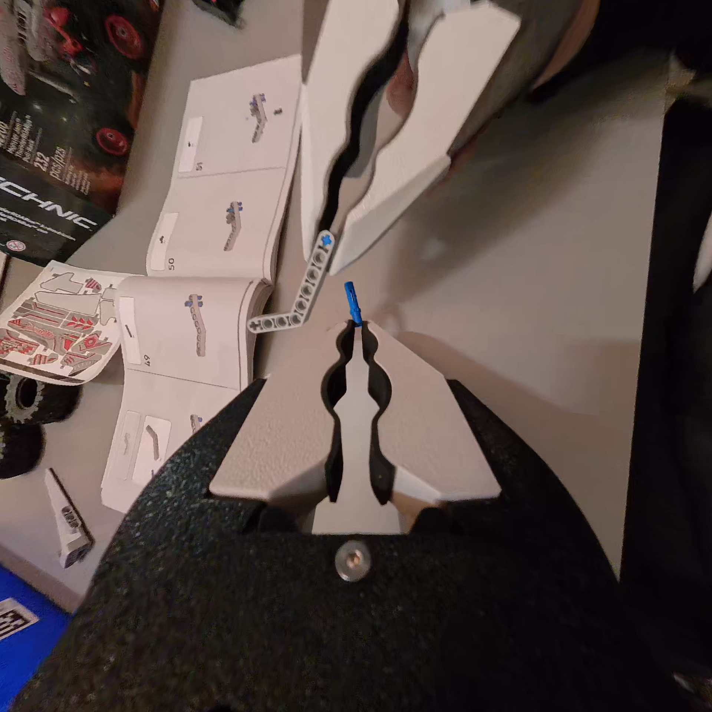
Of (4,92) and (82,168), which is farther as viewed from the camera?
(82,168)

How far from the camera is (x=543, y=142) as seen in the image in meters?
0.181

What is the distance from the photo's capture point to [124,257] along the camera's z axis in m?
0.280

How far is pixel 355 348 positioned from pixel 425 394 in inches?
4.38

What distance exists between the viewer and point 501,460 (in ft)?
0.234

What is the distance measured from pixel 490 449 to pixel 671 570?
0.213 metres

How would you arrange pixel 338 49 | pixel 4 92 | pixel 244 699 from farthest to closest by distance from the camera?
pixel 4 92 > pixel 338 49 > pixel 244 699

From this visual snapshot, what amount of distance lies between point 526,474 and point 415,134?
116 mm

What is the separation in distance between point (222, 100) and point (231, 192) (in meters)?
0.096

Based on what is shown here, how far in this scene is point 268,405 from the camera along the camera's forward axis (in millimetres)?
86

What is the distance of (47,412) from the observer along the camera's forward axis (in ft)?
0.840

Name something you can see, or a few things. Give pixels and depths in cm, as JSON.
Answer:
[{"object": "sticker sheet", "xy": [50, 323], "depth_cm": 27.1}, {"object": "small blue pin", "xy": [352, 299], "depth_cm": 15.4}, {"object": "open instruction booklet", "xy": [215, 239], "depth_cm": 24.0}, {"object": "grey table", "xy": [501, 308], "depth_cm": 17.6}, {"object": "beam", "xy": [305, 293], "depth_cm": 14.0}]

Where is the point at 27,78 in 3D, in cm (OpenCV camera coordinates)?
(-24.6, -20.8, 22.4)

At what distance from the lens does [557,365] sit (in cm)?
16.4

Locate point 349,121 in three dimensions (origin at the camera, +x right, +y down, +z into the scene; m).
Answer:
(-0.003, -0.088, 0.112)

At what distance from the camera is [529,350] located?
169mm

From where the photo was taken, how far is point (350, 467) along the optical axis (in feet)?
0.624

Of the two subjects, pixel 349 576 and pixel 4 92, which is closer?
pixel 349 576
